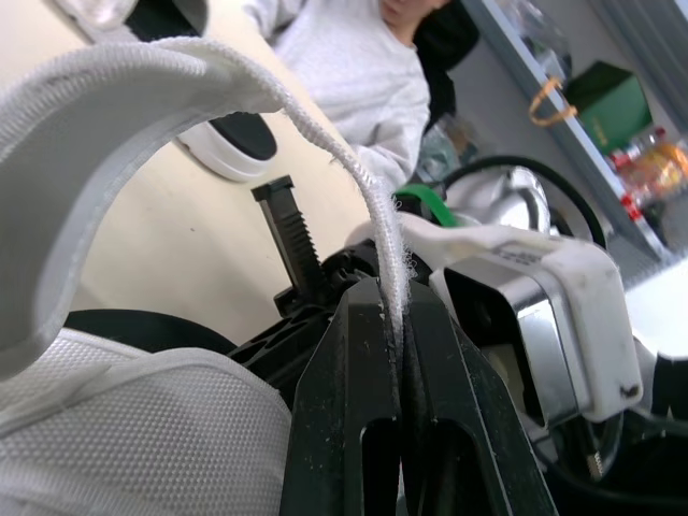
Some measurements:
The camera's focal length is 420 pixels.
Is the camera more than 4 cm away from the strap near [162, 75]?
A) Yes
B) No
A
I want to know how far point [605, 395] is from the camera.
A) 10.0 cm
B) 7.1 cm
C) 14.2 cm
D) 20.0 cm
A
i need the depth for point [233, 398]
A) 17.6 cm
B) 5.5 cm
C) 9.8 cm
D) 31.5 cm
C
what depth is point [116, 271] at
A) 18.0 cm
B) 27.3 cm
A
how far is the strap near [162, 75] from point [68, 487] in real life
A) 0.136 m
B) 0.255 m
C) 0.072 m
C
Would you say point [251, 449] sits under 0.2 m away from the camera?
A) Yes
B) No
A
